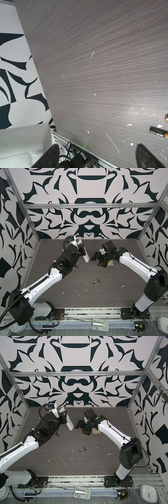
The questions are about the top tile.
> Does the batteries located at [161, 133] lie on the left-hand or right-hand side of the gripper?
right
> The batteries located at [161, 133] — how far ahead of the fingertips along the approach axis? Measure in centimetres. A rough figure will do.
10
